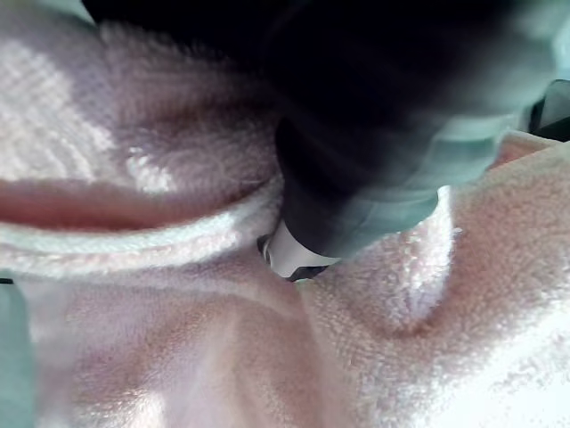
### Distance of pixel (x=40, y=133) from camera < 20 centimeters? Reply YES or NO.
YES

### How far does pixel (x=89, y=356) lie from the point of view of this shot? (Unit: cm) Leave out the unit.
11.7

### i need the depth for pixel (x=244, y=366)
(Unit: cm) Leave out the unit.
11.9

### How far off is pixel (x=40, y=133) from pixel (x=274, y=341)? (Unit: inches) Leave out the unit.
4.7

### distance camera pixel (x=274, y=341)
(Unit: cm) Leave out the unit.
11.9

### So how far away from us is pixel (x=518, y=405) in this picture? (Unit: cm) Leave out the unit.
8.8

